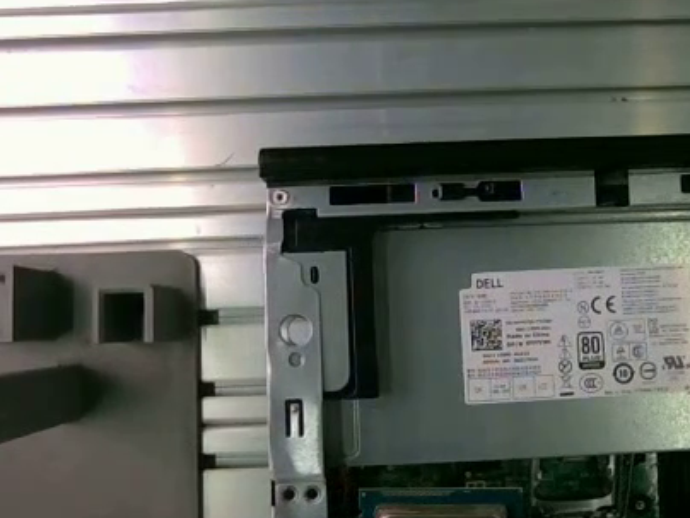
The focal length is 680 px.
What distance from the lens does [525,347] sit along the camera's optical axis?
21.6 centimetres

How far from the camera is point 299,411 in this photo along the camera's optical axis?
0.677ft

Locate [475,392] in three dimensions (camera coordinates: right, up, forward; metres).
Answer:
(0.043, -0.043, 0.216)

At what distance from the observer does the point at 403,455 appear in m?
0.22

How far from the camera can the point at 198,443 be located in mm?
377

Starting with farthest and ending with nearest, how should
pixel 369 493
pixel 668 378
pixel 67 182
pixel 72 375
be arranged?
1. pixel 67 182
2. pixel 72 375
3. pixel 668 378
4. pixel 369 493

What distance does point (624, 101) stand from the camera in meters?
0.38

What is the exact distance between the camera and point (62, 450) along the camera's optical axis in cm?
37.7

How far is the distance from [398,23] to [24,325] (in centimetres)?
26.0

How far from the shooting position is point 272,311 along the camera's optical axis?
0.21 metres

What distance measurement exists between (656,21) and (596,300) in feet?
0.80

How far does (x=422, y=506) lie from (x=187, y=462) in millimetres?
255

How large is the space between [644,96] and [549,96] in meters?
0.06

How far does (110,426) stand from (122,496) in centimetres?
3.9

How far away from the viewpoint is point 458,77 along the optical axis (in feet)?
1.27

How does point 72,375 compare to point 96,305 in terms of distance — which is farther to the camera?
point 72,375

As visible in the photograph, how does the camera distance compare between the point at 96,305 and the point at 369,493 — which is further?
the point at 96,305

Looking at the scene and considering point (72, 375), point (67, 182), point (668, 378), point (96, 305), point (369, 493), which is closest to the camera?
point (369, 493)

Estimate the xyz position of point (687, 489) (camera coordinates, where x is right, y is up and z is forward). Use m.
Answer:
(0.182, -0.123, 0.339)

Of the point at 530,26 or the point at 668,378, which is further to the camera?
the point at 530,26

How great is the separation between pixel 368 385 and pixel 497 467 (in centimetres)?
16.9

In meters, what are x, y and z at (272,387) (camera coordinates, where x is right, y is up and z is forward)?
(-0.022, -0.039, 0.208)

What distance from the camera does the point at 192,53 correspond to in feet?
1.31
